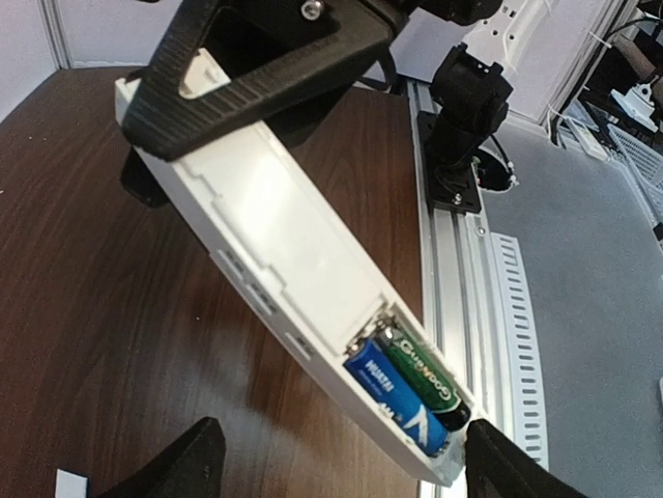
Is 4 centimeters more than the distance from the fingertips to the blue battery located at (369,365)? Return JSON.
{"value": true}

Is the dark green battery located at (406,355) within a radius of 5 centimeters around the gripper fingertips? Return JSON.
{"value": true}

